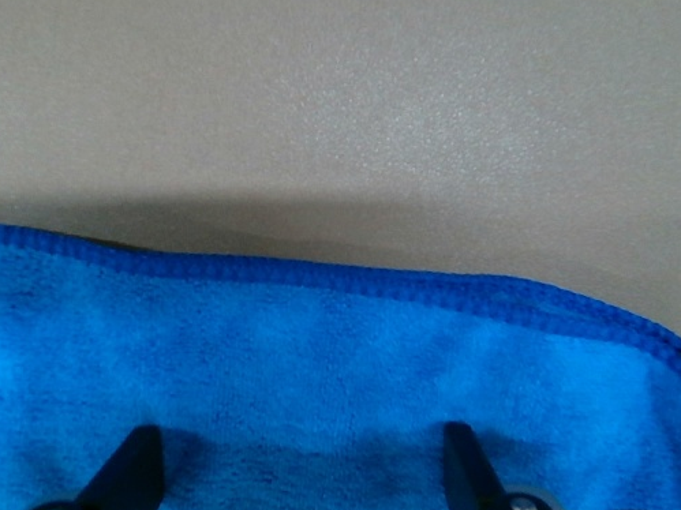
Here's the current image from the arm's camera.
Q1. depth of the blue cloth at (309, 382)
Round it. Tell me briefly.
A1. About 14 centimetres from the camera.

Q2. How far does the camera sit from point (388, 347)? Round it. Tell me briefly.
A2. About 14 centimetres.

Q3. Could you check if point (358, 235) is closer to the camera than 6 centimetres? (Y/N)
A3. N

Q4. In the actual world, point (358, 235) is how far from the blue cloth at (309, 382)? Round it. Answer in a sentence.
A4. I'd say 4 centimetres.

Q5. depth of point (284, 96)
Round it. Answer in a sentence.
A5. I'd estimate 13 centimetres.

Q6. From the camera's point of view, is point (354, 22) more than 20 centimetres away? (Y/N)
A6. N

